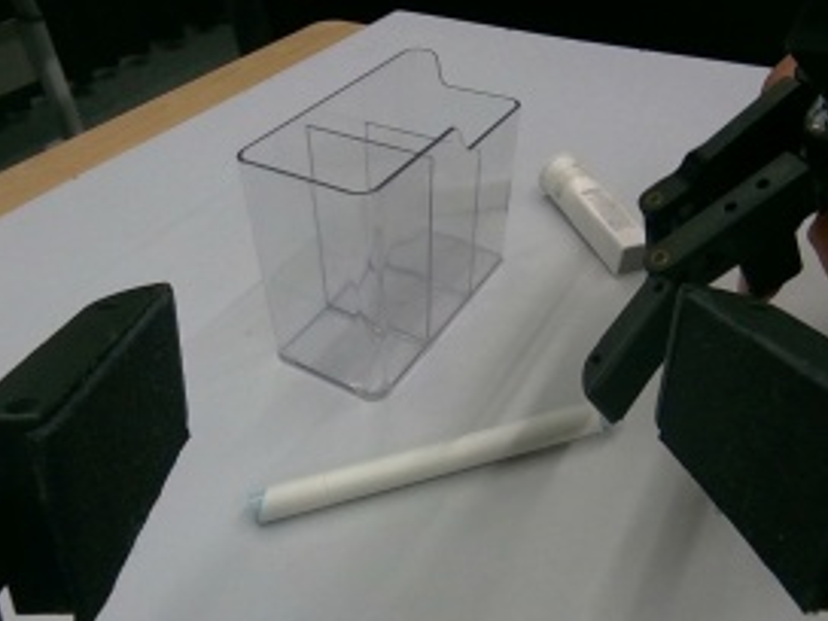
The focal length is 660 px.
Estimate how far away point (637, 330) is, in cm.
18.9
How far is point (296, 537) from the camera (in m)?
0.244
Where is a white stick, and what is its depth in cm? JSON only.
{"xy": [308, 494], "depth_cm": 24.6}
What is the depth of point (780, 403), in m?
0.077
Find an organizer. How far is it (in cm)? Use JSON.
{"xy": [369, 308], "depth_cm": 25.6}
